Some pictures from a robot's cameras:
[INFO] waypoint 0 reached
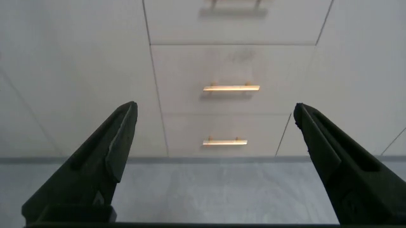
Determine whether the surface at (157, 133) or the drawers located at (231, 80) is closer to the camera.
The drawers located at (231, 80) is the nearer one.

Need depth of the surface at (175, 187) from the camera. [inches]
The depth is 30.5 inches.

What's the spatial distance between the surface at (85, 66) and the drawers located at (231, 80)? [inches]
roughly 15.3 inches

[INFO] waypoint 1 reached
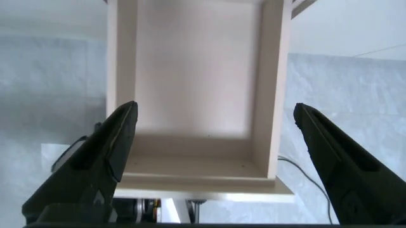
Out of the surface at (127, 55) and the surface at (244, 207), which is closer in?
The closer one is the surface at (127, 55).

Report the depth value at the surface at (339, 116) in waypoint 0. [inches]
27.3 inches from the camera.

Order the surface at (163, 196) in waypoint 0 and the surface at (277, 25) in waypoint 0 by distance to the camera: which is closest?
Pretty sure it's the surface at (277, 25) in waypoint 0.

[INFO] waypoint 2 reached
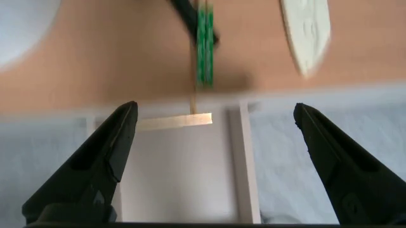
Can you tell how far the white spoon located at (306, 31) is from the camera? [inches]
Somewhere near 8.9 inches.

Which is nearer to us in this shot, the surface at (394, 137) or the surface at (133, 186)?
Pretty sure it's the surface at (133, 186).

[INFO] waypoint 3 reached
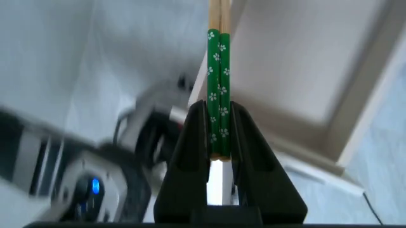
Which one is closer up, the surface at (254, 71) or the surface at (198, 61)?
That would be the surface at (254, 71).

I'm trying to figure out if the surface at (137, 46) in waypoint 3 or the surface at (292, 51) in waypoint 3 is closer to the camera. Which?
Should be the surface at (292, 51) in waypoint 3.

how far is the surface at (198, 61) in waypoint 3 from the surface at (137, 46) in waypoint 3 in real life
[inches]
Just about 14.0 inches.

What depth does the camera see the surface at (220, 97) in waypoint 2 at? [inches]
That's 8.6 inches.

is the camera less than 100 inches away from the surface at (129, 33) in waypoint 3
yes

